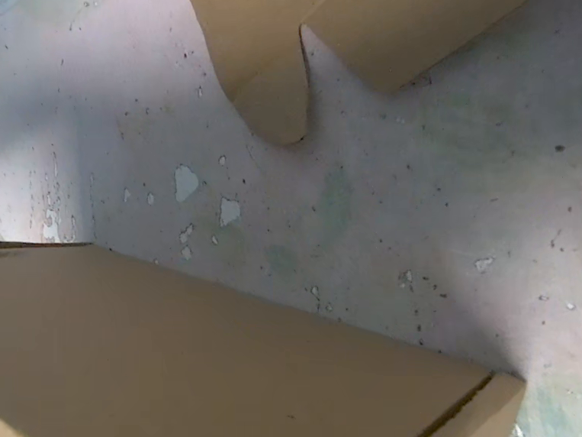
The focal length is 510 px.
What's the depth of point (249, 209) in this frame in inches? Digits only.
10.7

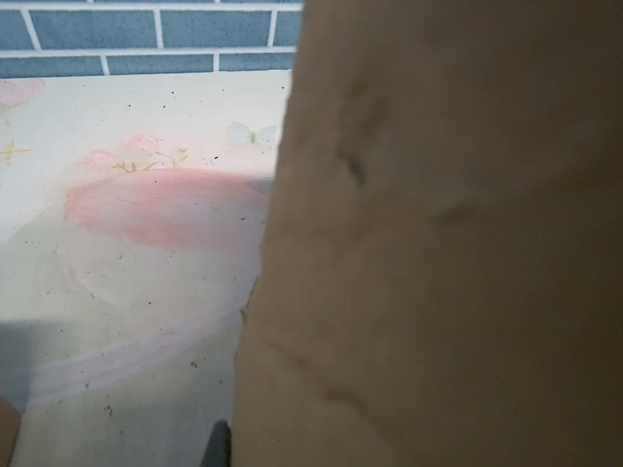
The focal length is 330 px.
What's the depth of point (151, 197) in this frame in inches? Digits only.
8.7

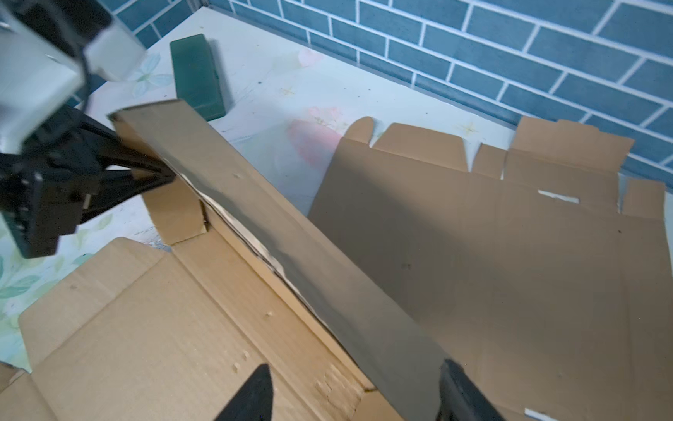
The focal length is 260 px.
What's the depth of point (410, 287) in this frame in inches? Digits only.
12.9

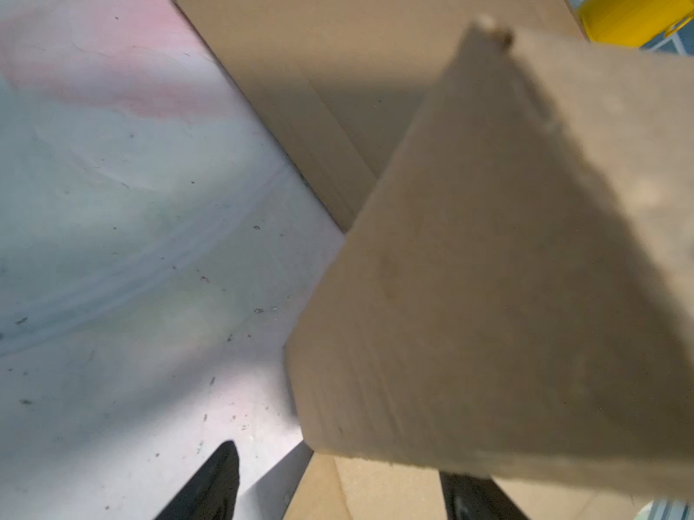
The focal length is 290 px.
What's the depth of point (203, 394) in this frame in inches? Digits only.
5.8

